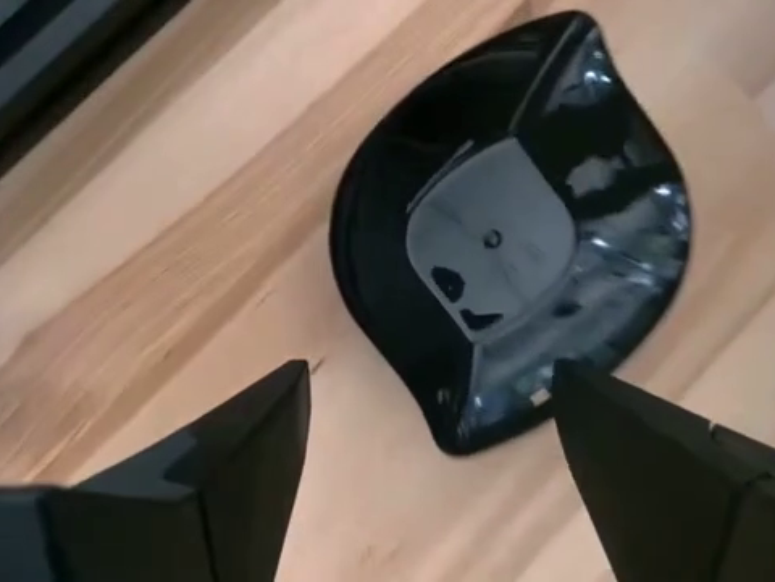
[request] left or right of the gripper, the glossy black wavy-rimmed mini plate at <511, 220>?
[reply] The glossy black wavy-rimmed mini plate at <511, 220>? right.
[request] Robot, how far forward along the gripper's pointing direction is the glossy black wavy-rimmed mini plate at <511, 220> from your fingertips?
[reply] 39mm.
